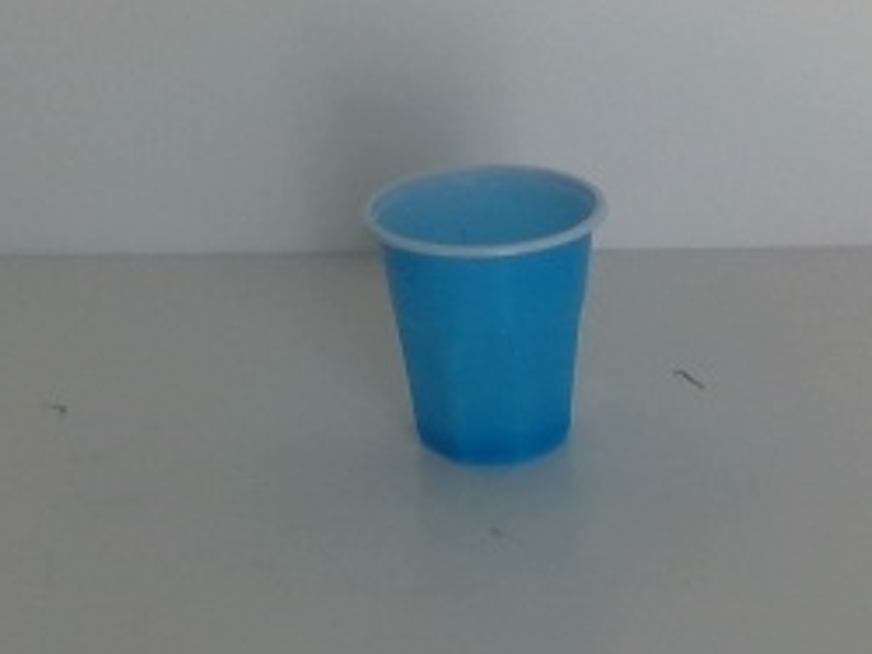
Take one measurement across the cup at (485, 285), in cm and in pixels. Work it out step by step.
Actual size ≈ 9.3 cm
Edge pixels: (485, 166), (485, 463)
Apparent size = 463 - 166 = 297 px
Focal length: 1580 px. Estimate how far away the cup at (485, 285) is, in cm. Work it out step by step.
Distance from the camera = focal length × actual size / apparent size = 1580 × 9.3 / 297 = 49.5 cm
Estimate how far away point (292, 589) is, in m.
0.431
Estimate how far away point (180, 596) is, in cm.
42.9
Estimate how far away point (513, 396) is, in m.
0.479
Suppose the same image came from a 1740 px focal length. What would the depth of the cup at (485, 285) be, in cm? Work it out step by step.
Distance from the camera = focal length × actual size / apparent size = 1740 × 9.3 / 297 = 54.5 cm
